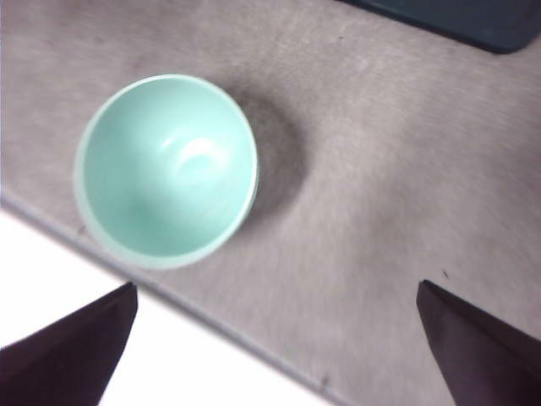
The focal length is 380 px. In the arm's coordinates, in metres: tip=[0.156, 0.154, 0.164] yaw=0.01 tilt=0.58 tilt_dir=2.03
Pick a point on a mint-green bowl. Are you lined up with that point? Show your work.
Mint-green bowl: at (166, 173)
Going straight down, the gripper lands at: (334, 276)
Gap right in the picture ~ -0.121 m
Gap up in the picture ~ 0.073 m
Picture right, in the arm's axes = (cos(yaw), sin(yaw)) = (cos(0.01), sin(0.01)) = (1.000, 0.010)
Picture up, in the arm's axes = (-sin(yaw), cos(yaw)) = (-0.010, 1.000)
Move = gap right * picture right + gap up * picture up = -0.121 * (1.000, 0.010) + 0.073 * (-0.010, 1.000) = (-0.122, 0.072) m
Target = tip + move = (0.156, 0.154) + (-0.122, 0.072) = (0.034, 0.226) m
Length of the move = sqrt((-0.122)**2 + 0.072**2) = 0.142 m
Lined up (within 0.02 m)? 0.142 >= 0.02, so no
